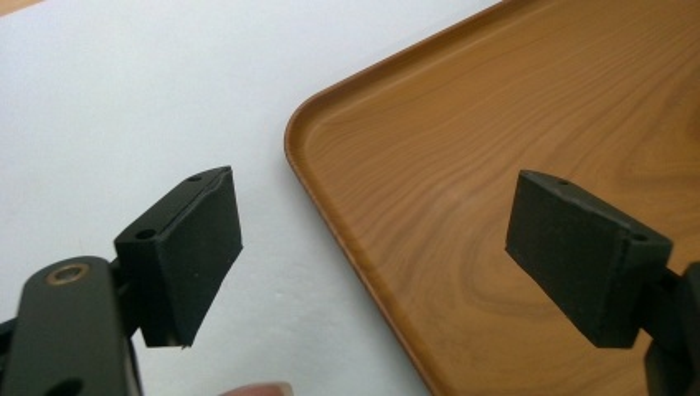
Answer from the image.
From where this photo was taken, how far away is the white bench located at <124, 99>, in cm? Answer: The depth is 22.6 cm.
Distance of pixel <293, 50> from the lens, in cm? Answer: It's roughly 23.4 cm from the lens.
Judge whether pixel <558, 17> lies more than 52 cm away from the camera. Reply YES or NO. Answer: NO
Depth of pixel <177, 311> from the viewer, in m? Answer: Somewhere near 0.073 m.
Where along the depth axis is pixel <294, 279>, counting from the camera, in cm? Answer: Its depth is about 16.4 cm.
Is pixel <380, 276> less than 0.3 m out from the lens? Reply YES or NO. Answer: YES
